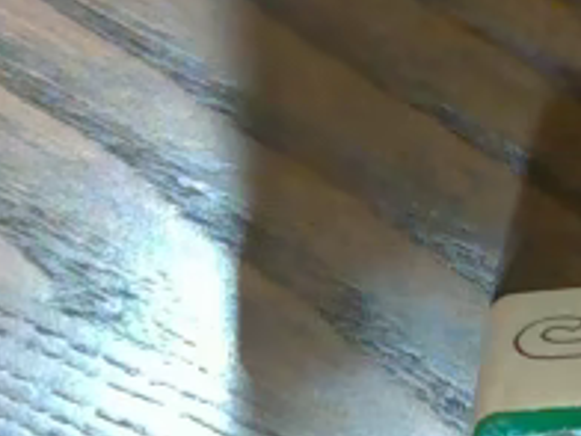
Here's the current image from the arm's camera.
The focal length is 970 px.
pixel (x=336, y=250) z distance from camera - 5 in
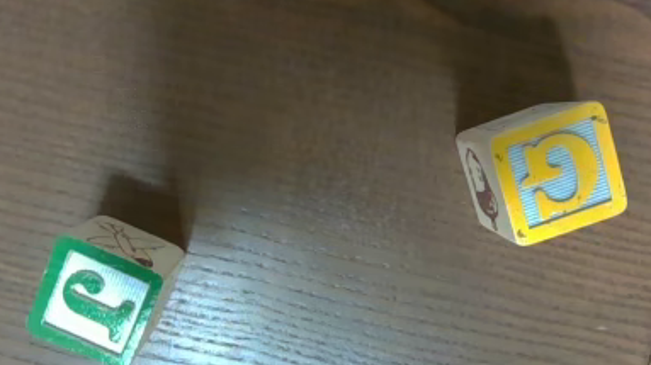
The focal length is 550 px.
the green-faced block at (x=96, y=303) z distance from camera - 5 in
